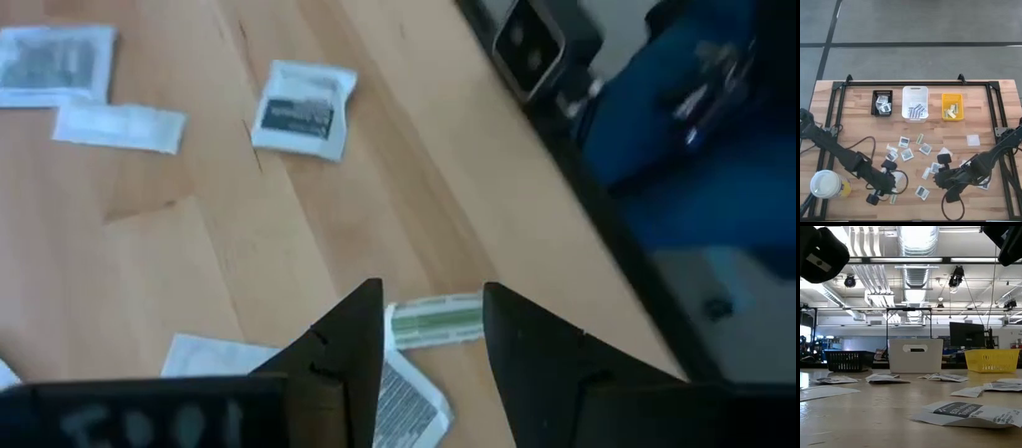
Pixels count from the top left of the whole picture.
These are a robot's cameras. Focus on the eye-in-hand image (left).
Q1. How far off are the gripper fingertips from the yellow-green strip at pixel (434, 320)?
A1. Roughly 0.086 m

